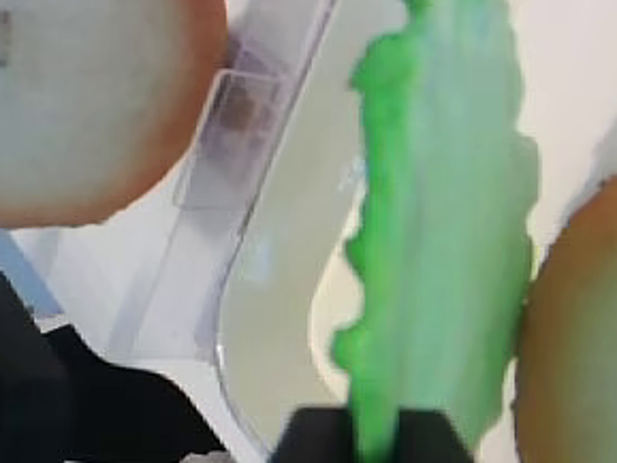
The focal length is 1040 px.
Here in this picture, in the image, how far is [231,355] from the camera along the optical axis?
0.898ft

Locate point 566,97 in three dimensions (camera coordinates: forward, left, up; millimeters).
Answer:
(221, -55, 29)

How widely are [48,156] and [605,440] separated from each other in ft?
0.54

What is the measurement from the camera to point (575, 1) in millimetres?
221

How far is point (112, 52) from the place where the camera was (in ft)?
0.92

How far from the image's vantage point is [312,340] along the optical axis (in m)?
0.28

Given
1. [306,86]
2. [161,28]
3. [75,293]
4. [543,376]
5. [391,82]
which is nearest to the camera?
[391,82]

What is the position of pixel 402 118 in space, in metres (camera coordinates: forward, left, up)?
(0.116, -0.010, 0.013)

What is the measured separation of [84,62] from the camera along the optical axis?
0.906 ft

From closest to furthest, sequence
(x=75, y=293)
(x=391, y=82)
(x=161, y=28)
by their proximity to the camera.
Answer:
(x=391, y=82), (x=161, y=28), (x=75, y=293)

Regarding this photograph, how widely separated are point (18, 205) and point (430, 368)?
182 millimetres

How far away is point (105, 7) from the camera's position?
0.894 ft

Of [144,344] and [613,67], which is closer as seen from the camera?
[613,67]

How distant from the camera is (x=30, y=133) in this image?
0.28 metres

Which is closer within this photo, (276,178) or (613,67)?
(613,67)

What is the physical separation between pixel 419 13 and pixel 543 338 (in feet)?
0.33

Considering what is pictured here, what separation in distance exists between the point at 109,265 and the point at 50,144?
9.6cm

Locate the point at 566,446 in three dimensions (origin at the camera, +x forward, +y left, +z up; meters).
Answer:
(0.199, -0.050, -0.042)

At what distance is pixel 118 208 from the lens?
30.7 cm

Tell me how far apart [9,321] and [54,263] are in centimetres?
4.9

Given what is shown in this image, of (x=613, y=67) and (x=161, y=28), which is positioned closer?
(x=613, y=67)

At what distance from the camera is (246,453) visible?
0.30 metres
